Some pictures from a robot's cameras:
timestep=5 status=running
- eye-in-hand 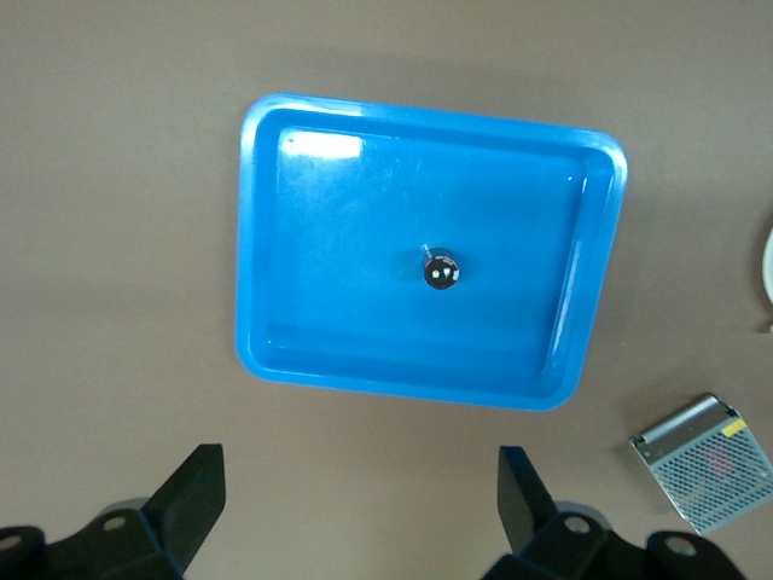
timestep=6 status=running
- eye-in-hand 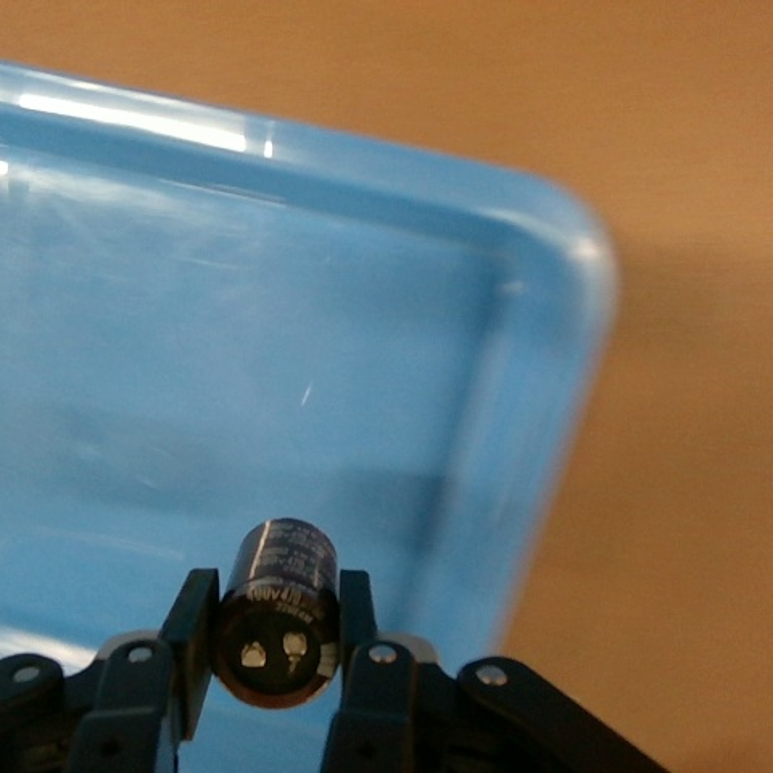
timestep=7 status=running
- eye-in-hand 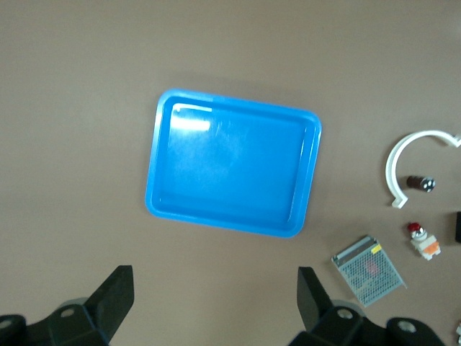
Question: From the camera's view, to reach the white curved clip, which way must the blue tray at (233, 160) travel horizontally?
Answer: right

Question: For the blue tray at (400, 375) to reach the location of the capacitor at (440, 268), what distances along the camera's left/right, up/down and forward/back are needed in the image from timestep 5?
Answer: right by 3.3 cm, then up by 10.3 cm, then back by 6.2 cm

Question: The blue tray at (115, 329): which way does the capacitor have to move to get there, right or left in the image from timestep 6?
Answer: left

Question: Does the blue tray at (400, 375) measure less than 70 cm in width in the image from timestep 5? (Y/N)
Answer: Y

